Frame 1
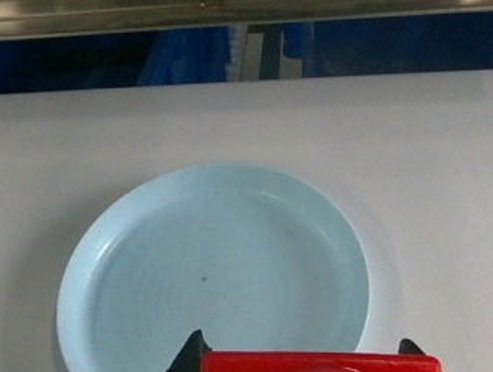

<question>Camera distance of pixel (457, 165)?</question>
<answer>40.6cm</answer>
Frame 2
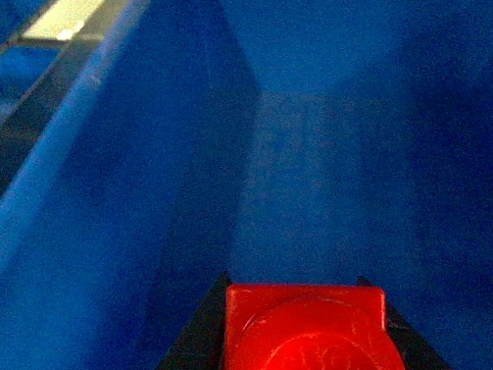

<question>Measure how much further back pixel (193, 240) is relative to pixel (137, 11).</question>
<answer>8.3cm</answer>
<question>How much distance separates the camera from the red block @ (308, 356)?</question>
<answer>6.2cm</answer>
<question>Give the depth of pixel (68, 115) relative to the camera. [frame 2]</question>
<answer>20.3cm</answer>
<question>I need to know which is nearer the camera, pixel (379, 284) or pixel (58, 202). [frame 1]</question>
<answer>pixel (379, 284)</answer>
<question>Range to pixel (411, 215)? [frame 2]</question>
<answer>36.9cm</answer>
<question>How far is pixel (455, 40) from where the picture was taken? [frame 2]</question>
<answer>41.4cm</answer>
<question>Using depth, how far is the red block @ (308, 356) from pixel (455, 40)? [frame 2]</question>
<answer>45.0cm</answer>
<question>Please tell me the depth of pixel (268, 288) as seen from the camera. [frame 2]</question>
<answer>7.7cm</answer>
